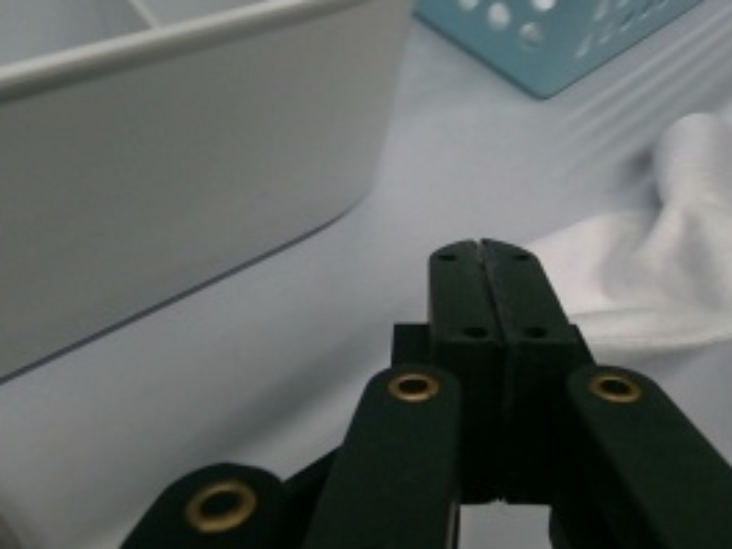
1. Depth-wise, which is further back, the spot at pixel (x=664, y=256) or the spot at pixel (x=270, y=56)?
The spot at pixel (x=664, y=256)
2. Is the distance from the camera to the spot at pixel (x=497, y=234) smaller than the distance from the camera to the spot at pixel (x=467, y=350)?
No
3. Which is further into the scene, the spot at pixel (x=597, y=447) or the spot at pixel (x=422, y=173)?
The spot at pixel (x=422, y=173)
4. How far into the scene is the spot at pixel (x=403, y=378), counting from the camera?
2.9 inches
